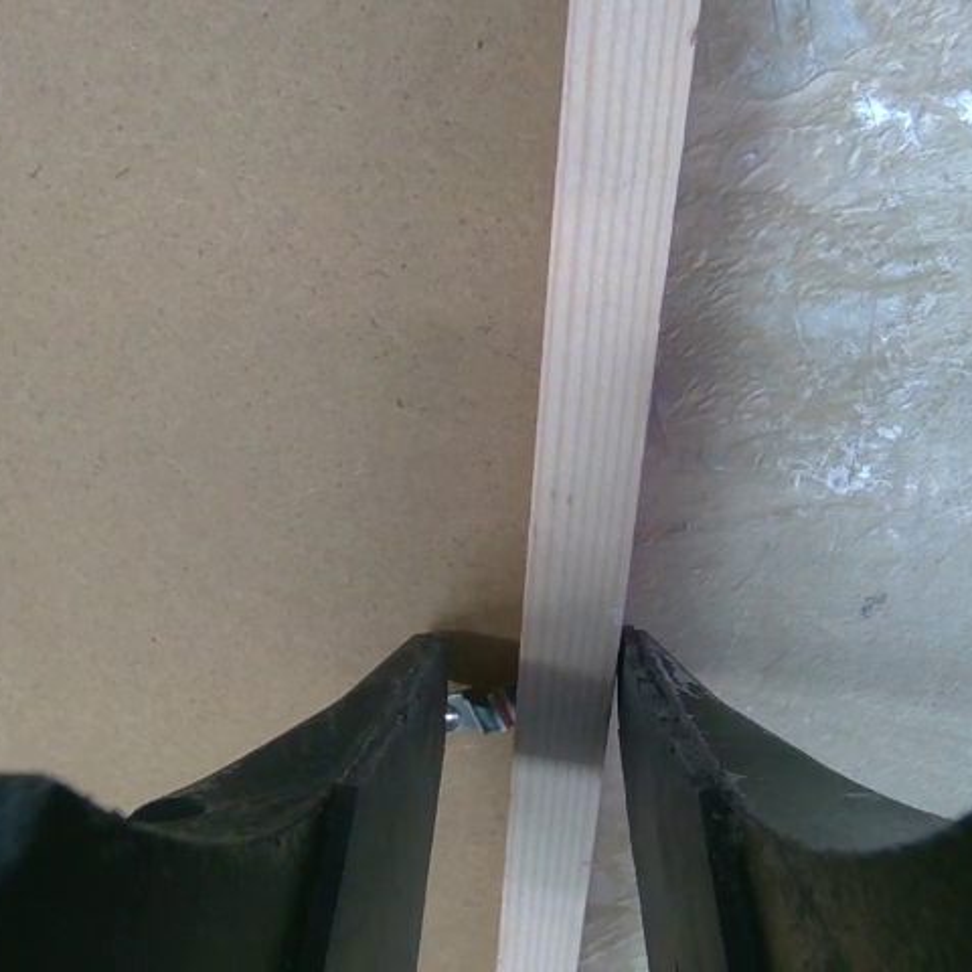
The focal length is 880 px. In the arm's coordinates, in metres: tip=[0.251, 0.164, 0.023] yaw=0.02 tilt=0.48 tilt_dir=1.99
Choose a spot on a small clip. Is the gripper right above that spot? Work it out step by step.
Small clip: at (478, 711)
Spot straight below the gripper: (525, 653)
Offset right in the picture ≈ -0.009 m
Offset up in the picture ≈ -0.016 m
Picture right, in the arm's axes = (cos(yaw), sin(yaw)) = (cos(0.02), sin(0.02)) = (1.000, 0.020)
Picture up, in the arm's axes = (-sin(yaw), cos(yaw)) = (-0.020, 1.000)
Move = offset right × picture right + offset up × picture up = -0.009 × (1.000, 0.020) + (-0.016) × (-0.020, 1.000) = (-0.009, -0.016) m
New position = tip + move = (0.251, 0.164) + (-0.009, -0.016) = (0.242, 0.148) m
Length of the move = √((-0.009)² + (-0.016)²) = 0.018 m
Lined up (within 0.02 m)? 0.018 < 0.02, so yes
